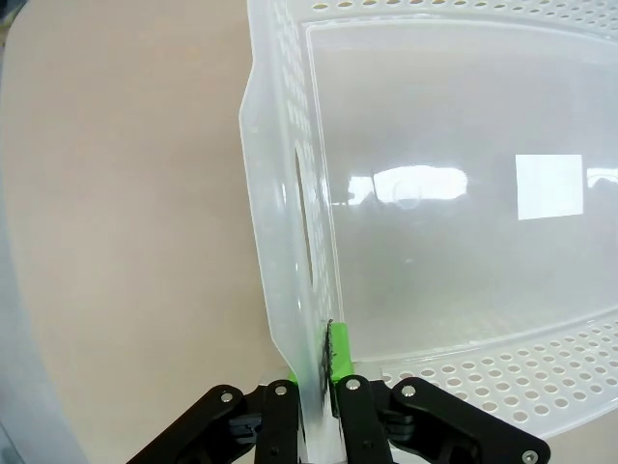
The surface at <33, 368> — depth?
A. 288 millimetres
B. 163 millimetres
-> A.
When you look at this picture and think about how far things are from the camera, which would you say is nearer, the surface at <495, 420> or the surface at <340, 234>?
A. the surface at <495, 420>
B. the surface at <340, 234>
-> A.
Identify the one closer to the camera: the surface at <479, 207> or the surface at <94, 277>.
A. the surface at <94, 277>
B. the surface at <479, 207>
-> B.
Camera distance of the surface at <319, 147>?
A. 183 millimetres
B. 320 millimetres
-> A.
